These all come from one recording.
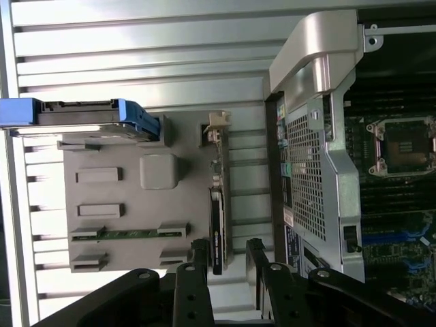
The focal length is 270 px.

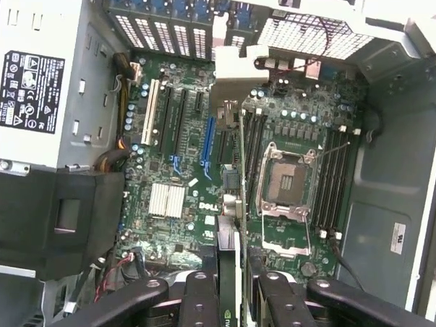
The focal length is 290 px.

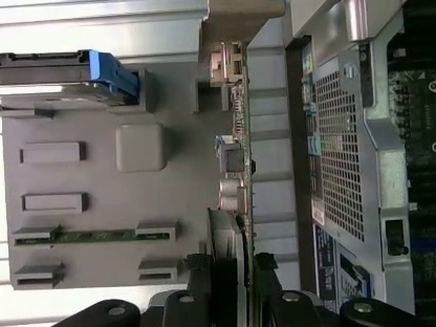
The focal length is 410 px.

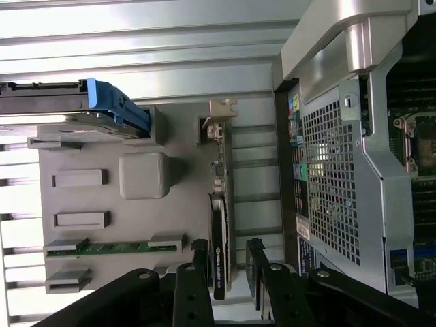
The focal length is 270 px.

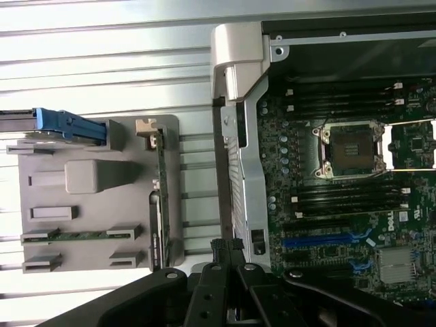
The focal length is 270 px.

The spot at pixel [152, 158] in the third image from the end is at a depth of 24.6 cm.
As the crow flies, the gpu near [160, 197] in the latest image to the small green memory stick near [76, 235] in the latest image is 14.9 cm.
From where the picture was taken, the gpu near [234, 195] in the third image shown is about 15.9 cm away.
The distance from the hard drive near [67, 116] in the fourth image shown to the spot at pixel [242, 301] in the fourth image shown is 27.3 cm.
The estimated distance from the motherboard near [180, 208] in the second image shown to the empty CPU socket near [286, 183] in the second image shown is 14.7 cm.
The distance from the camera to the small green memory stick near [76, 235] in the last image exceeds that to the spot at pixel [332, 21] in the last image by 14.6 cm.
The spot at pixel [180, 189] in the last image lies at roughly 36.8 cm from the camera.
